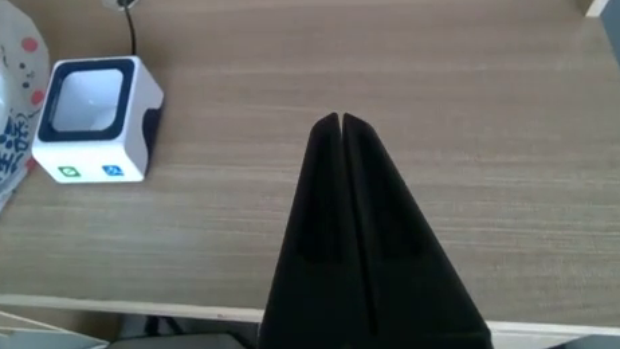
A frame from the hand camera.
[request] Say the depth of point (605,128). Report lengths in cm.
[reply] Roughly 42.7cm.
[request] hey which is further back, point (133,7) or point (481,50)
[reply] Point (133,7).
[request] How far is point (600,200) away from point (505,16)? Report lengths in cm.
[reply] Roughly 23.6cm.
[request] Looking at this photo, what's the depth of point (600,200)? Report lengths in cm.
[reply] Roughly 39.5cm.
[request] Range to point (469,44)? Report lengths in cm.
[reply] Roughly 48.8cm.
